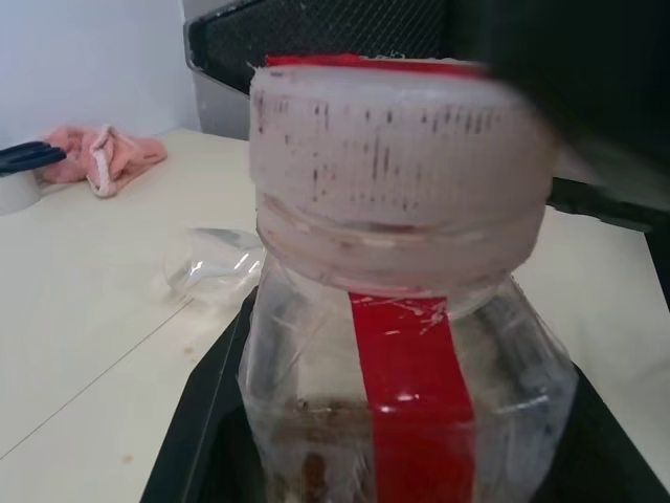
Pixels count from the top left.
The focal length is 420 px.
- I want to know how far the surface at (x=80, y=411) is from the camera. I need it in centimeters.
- 25.2 cm
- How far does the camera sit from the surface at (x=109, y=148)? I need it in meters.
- 0.541 m
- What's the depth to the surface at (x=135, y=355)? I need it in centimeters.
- 29.1 cm
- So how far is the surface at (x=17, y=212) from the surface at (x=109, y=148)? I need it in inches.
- 5.3 in
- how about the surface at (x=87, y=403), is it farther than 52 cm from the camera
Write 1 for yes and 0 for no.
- 0
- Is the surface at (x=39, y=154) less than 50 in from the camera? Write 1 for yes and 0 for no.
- 1
